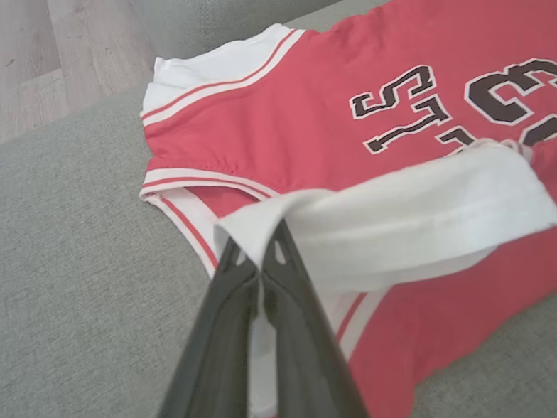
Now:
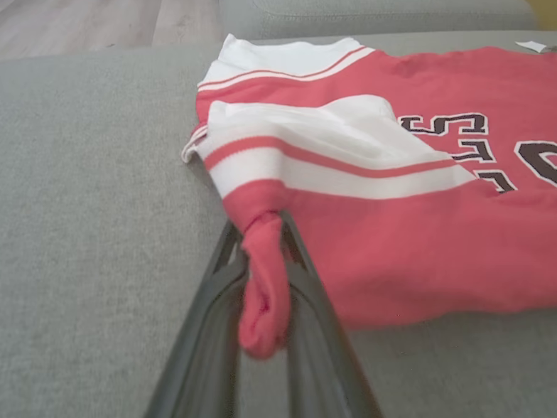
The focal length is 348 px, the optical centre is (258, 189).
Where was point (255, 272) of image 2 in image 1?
moved
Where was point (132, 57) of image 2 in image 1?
[94, 142]
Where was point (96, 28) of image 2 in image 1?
out of view
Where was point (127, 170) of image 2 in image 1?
hidden
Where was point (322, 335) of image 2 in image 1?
on the gripper
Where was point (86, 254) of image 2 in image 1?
out of view
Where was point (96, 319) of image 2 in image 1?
out of view
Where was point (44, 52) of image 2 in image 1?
out of view
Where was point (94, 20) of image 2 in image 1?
out of view
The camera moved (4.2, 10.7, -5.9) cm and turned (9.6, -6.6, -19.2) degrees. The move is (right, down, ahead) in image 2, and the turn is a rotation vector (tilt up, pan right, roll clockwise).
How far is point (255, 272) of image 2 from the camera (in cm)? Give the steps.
Same point in image 1: it moved, so can't triangulate
Depth by eye ≈ 7.8 cm
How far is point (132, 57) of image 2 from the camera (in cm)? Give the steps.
Same point in image 1: (94, 142)
Lens distortion: small
With the camera's turn undone = (94, 142) rotated by (-9.6, 6.6, 19.2) degrees = (156, 159)
Parallax in y = 159 − 57 = 102 px
Pixels from centre = 159 − 189 = -30 px
Depth = (focal length × move down − pixels from centre × move ahead) ÷ parallax = (348 × 10.7 − (-30) × (-5.9)) ÷ 102 = (3723.6 − 177) ÷ 102 = 3546.6 ÷ 102 = 34.8 cm
